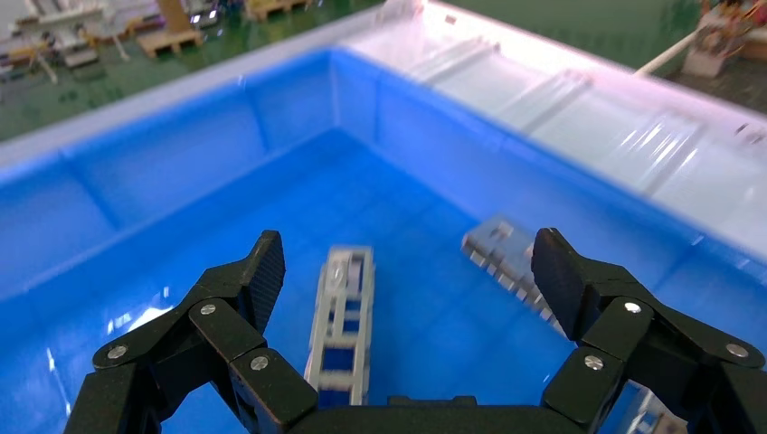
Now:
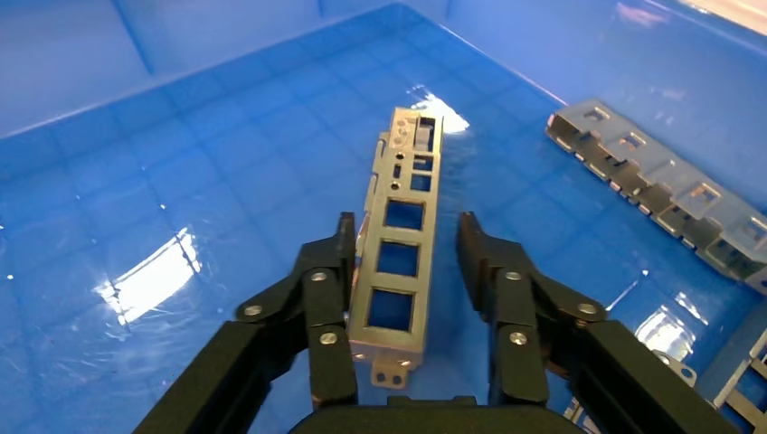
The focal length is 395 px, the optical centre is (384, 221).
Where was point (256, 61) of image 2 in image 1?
[212, 200]
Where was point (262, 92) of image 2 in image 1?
[218, 232]
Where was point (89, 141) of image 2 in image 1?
[59, 298]
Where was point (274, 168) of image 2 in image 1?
hidden
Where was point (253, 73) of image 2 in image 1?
[210, 213]
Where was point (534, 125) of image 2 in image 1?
[453, 243]
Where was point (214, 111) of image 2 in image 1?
[175, 255]
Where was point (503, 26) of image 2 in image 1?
[421, 156]
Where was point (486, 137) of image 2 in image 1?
[413, 259]
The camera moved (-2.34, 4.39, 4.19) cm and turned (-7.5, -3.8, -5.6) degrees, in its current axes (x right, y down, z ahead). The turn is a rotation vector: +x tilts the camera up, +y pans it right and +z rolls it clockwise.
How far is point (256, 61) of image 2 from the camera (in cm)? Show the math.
Match in image 1: (212, 200)
Lens distortion: small
Corrected for the turn = (212, 200) rotated by (7.5, 3.8, 5.6) degrees = (245, 133)
Disparity in y = 133 − 61 = 72 px
Pixels from centre = 133 − 221 = -88 px
Depth = (focal length × move down − pixels from centre × move ahead) ÷ disparity = (395 × 4.39 − (-88) × 4.19) ÷ 72 = (1734.05 − (-368.72)) ÷ 72 = 2102.77 ÷ 72 = 29.2 cm
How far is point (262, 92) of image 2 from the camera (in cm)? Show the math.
Match in image 1: (218, 232)
Lens distortion: small
Corrected for the turn = (218, 232) rotated by (7.5, 3.8, 5.6) degrees = (249, 166)
Disparity in y = 166 − 92 = 74 px
Pixels from centre = 166 − 221 = -55 px
Depth = (focal length × move down − pixels from centre × move ahead) ÷ disparity = (395 × 4.39 − (-55) × 4.19) ÷ 74 = (1734.05 − (-230.45)) ÷ 74 = 1964.5 ÷ 74 = 26.5 cm
